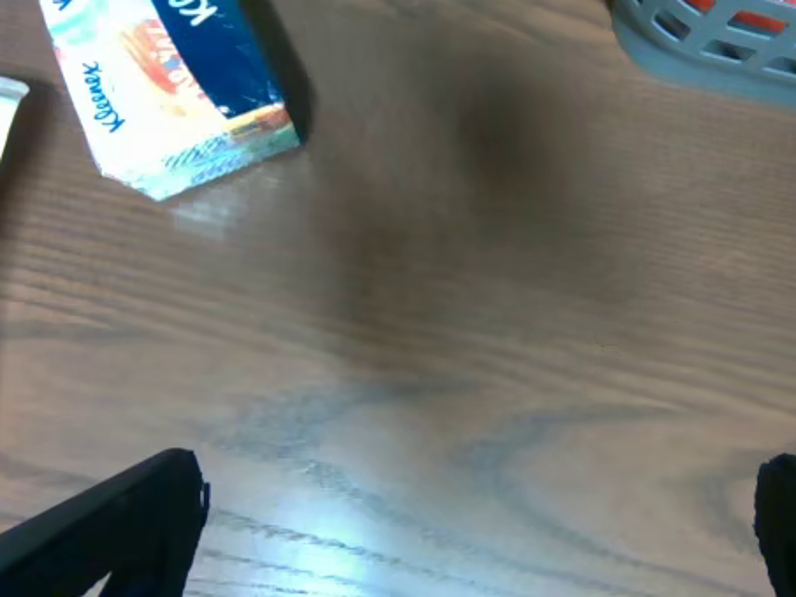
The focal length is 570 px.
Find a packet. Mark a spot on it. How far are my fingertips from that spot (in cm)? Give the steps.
Where the fingertips would meet: pixel (472, 483), depth ≈ 9.5 cm
Packet: pixel (176, 95), depth ≈ 22.1 cm
Ahead = object depth - fingertip depth = 22.1 - 9.5 = 12.6 cm
Right of the fingertips ≈ -11.7 cm
Down from the fingertips ≈ -10.6 cm
Straight-line distance = √(ahead² + right² + down²) = √(12.6² + (-11.7)² + (-10.6)²) = 20.2 cm
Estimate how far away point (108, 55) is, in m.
0.22
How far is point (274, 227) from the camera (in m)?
0.27
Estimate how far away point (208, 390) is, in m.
0.26
